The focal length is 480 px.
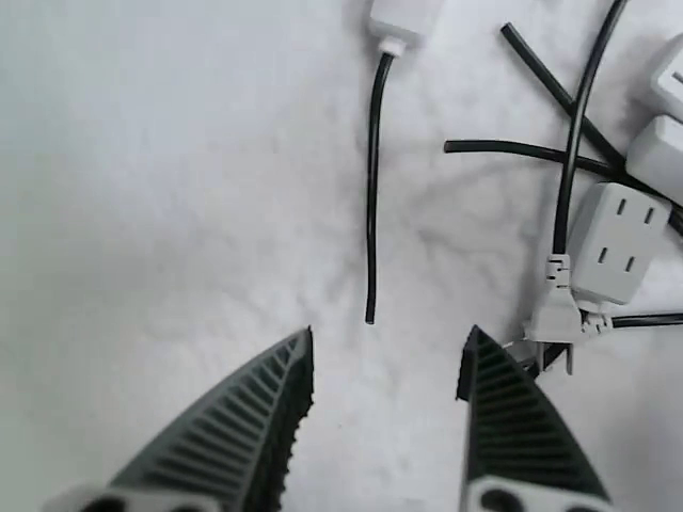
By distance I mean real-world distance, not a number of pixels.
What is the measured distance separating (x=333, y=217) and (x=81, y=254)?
0.421 feet

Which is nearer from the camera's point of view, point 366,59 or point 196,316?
point 366,59

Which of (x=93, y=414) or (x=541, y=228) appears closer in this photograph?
(x=541, y=228)

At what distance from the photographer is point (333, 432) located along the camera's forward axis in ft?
0.809

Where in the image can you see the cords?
[374, 192]

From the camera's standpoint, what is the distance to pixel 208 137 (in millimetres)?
224

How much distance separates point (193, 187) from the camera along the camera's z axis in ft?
0.753

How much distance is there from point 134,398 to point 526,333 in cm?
19.7

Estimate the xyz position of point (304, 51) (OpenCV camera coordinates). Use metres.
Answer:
(-0.011, -0.086, 0.211)

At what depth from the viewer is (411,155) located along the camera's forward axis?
21.5cm

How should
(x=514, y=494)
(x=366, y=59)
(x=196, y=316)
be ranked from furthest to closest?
(x=196, y=316), (x=366, y=59), (x=514, y=494)

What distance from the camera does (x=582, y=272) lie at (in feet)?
0.657

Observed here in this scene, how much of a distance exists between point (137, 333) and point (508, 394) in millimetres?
201

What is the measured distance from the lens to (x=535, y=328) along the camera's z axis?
0.670ft

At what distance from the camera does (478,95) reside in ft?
0.676

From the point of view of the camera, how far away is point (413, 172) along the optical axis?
0.216 meters

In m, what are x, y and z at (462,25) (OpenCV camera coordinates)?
(0.054, -0.093, 0.200)

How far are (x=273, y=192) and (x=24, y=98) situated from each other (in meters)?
0.128
